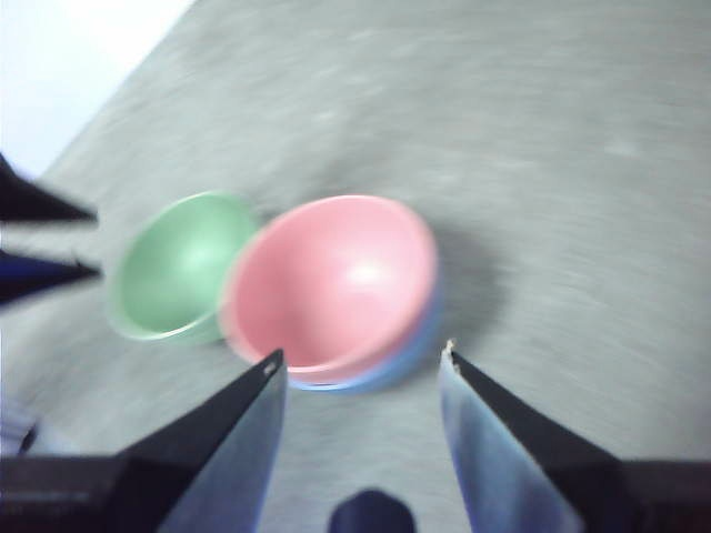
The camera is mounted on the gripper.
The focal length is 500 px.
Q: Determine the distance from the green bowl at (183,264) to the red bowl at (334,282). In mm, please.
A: 179 millimeters.
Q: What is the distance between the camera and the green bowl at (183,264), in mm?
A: 501 millimeters.
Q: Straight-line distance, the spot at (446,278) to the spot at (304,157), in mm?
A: 238 millimeters.
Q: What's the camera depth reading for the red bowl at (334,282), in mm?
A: 414 millimeters.
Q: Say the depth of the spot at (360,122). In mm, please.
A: 555 millimeters.
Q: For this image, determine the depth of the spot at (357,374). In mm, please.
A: 300 millimeters.
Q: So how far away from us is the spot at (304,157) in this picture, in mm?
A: 559 millimeters.
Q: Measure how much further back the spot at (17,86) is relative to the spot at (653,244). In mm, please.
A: 361 millimeters.
